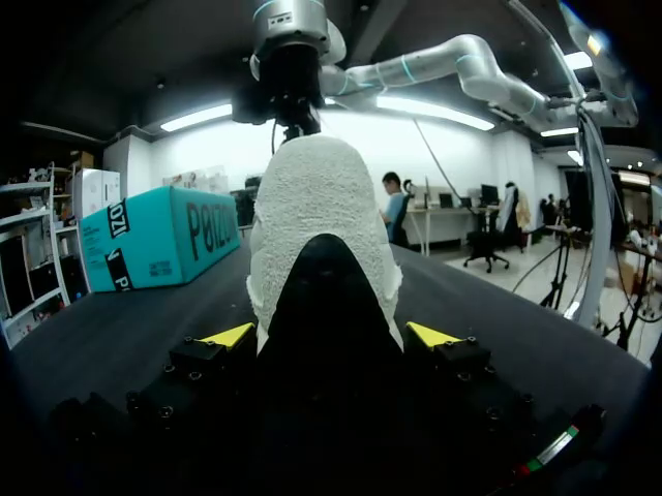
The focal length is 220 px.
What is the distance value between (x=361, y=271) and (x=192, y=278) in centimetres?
33.4

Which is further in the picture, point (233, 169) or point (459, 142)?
point (459, 142)

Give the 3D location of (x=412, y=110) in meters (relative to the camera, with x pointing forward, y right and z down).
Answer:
(2.879, 1.339, -2.390)

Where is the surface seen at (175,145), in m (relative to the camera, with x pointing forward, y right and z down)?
(2.623, -2.616, -1.819)

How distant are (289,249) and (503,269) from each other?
3.103m

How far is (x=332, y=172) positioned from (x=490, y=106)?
484.4 cm

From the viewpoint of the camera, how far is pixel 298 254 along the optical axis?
80mm

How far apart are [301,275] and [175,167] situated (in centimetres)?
391.7

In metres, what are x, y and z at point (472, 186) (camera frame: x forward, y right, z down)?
(3.505, 2.761, -1.321)

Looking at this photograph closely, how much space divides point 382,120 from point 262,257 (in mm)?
3814

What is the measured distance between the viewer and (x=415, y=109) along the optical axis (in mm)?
2834

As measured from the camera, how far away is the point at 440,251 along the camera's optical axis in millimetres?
3429

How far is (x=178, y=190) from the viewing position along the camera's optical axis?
0.910 feet

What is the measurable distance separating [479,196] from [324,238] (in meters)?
4.601

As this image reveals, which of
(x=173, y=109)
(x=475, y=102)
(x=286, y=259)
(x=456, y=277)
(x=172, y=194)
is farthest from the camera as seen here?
(x=475, y=102)

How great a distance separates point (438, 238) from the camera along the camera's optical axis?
3.545 m

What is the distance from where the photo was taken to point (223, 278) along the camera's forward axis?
31.1cm

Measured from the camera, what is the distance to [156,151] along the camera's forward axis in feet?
8.443

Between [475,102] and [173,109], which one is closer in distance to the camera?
[173,109]

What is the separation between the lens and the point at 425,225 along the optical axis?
3276mm

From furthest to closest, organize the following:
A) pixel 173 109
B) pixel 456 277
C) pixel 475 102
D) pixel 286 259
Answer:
pixel 475 102
pixel 173 109
pixel 456 277
pixel 286 259

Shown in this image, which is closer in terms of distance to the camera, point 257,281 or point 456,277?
point 257,281

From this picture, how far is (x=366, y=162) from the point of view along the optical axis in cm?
315.1
